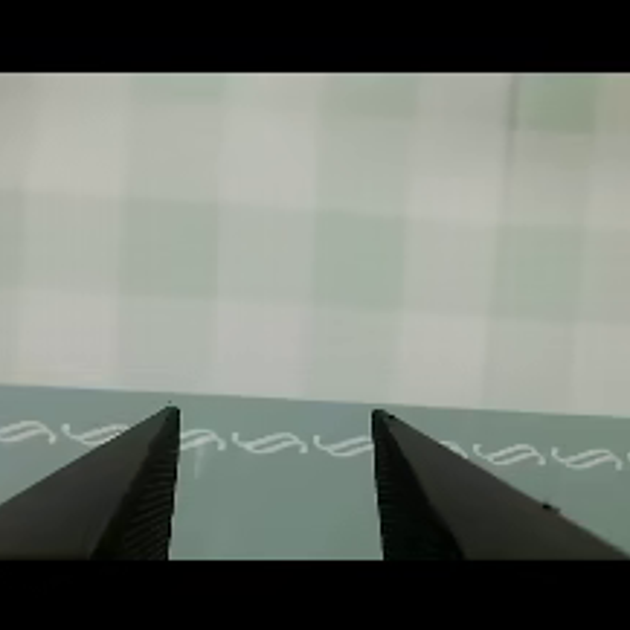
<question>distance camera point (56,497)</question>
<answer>7.9 cm</answer>
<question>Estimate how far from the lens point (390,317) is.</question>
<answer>29.9 cm</answer>
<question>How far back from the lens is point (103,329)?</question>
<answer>28.7 cm</answer>
